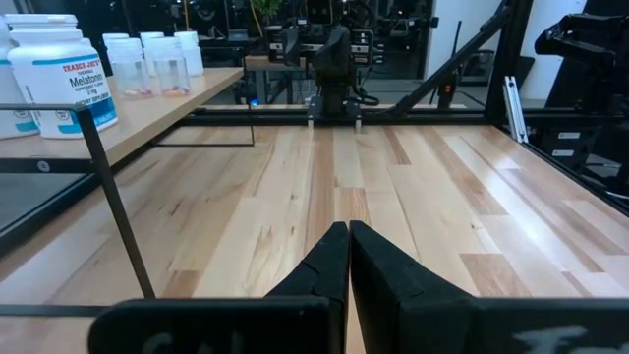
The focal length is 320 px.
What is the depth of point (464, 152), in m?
0.589
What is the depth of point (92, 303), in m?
0.288
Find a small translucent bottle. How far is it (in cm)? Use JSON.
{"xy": [171, 70], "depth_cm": 36.3}
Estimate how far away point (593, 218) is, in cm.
39.4
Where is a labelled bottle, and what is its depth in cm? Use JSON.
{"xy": [18, 126], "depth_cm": 23.7}
